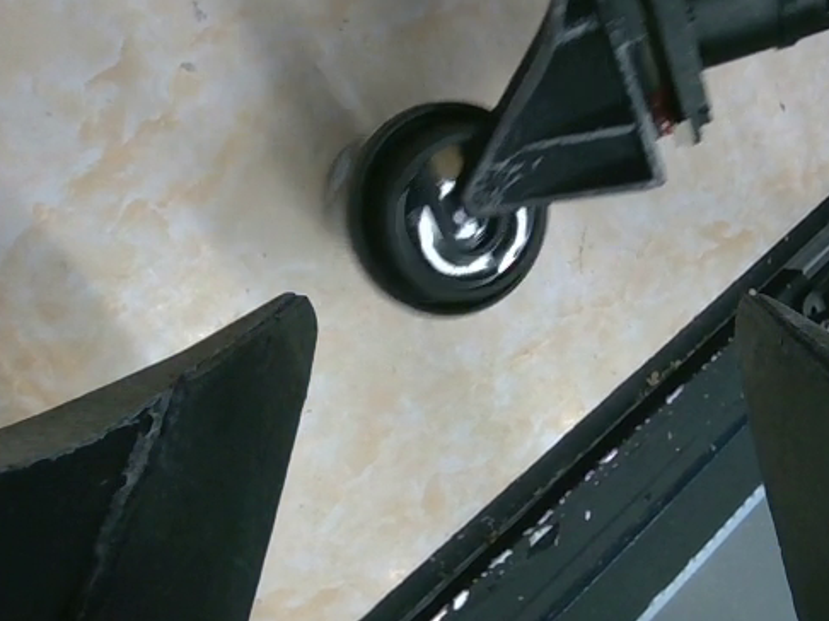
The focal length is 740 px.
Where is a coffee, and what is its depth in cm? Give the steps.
Position in the image: (444, 236)
Endpoints: (387, 123), (494, 301)
Size in the image = √((494 − 387)² + (301 − 123)²) = 208 px
True size ≈ 8.4 cm
Depth = focal length × true size / size in the image = 740 × 8.4 / 208 = 29.9 cm
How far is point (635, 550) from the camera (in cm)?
49.2
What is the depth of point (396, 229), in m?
0.280
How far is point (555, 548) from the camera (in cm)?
46.4
